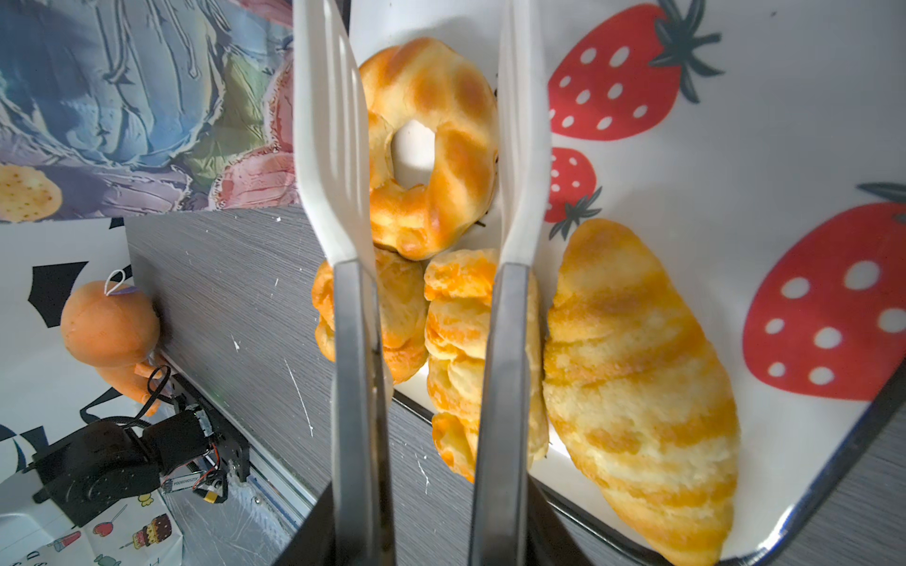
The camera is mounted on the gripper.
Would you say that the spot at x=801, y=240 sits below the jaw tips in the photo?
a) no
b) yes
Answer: a
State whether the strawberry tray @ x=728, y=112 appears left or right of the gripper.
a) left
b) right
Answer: b
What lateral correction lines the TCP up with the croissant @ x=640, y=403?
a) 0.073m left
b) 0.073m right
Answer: b
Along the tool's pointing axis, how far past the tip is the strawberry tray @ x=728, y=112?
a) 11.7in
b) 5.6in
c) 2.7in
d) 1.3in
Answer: c
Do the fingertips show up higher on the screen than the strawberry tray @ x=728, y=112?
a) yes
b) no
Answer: b
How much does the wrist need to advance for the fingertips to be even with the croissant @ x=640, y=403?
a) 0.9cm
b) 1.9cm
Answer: b
